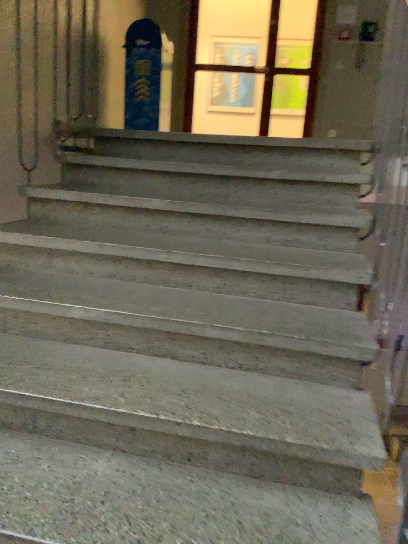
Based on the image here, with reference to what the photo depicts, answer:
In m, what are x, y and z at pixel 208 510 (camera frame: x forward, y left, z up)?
(1.09, -0.01, -0.59)

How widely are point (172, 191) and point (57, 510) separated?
1490 millimetres

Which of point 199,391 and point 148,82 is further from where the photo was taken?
point 148,82

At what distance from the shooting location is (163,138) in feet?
8.77

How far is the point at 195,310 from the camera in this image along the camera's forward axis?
153 centimetres

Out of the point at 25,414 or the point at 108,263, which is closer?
the point at 25,414

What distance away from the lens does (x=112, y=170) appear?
241 cm

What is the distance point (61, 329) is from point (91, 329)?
4.6 inches

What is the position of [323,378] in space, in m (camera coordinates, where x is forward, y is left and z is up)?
(1.41, -0.38, -0.35)

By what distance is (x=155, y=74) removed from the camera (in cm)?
423

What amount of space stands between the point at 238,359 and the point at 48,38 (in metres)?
2.42

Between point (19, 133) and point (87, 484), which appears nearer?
point (87, 484)

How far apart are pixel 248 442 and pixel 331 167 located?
1481 millimetres

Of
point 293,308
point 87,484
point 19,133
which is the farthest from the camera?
point 19,133

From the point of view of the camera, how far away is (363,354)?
134 cm

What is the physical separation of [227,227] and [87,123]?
7.65 ft

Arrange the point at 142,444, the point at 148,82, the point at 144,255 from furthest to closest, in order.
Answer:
the point at 148,82, the point at 144,255, the point at 142,444

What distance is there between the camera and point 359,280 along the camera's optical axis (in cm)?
161

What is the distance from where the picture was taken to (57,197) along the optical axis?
2209 mm

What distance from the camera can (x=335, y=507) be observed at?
3.70 ft

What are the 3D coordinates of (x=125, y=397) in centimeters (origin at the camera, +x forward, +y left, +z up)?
(127, 22, -37)

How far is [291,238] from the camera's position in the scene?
75.1 inches

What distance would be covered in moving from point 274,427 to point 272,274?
0.65 m
